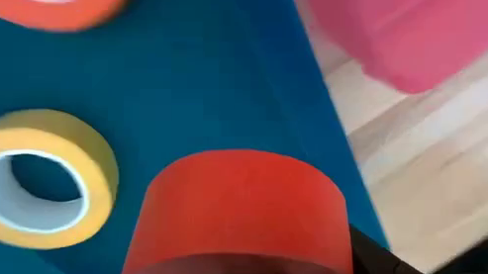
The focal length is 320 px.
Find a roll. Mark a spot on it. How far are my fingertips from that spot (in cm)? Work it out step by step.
Where the fingertips would meet: pixel (314, 231), depth ≈ 11.0 cm
Roll: pixel (30, 222), depth ≈ 15.4 cm
Forward = object depth - fingertip depth = 15.4 - 11.0 = 4.4 cm
Right of the fingertips ≈ -13.4 cm
Down from the fingertips ≈ 0.4 cm
Distance = √(forward² + right² + down²) = √(4.4² + (-13.4)² + 0.4²) = 14.1 cm
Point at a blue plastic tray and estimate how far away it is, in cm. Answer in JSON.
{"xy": [190, 78], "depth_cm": 16.3}
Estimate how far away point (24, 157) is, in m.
0.159
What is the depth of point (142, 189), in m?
0.185
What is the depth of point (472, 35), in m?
0.195
